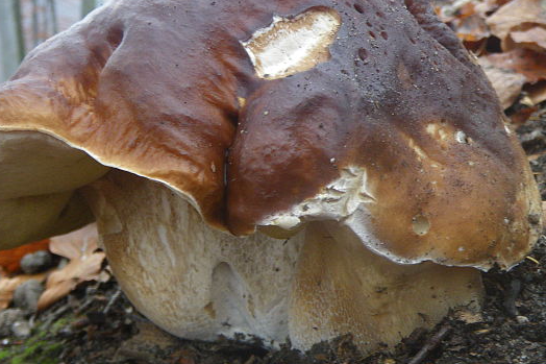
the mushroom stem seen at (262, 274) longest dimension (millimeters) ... 155
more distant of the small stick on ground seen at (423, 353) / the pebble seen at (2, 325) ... pebble
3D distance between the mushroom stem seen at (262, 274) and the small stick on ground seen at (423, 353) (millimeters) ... 71
